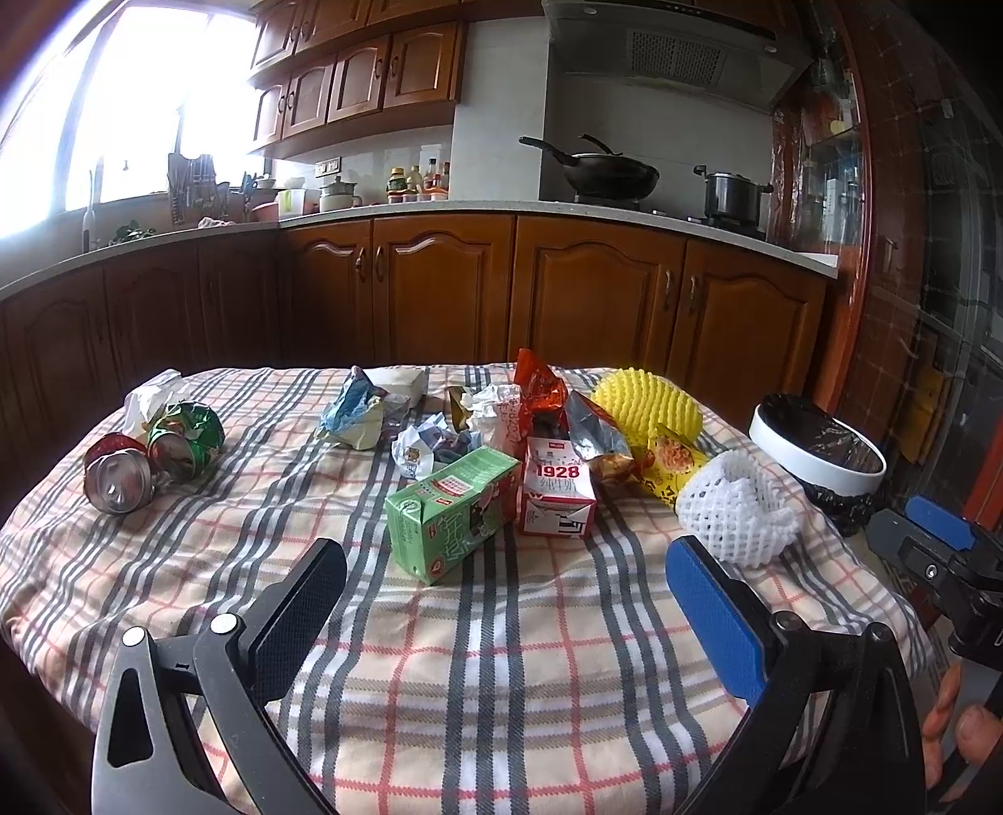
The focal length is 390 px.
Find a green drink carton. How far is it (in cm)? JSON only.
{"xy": [449, 518], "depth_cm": 19.5}
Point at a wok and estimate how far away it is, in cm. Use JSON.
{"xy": [602, 173], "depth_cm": 97.6}
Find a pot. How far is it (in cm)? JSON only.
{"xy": [731, 195], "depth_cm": 90.3}
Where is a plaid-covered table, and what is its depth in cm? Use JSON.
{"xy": [502, 678], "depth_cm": 14.6}
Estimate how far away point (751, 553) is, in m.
0.18
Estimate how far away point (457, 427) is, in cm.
33.8
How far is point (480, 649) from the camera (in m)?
0.16
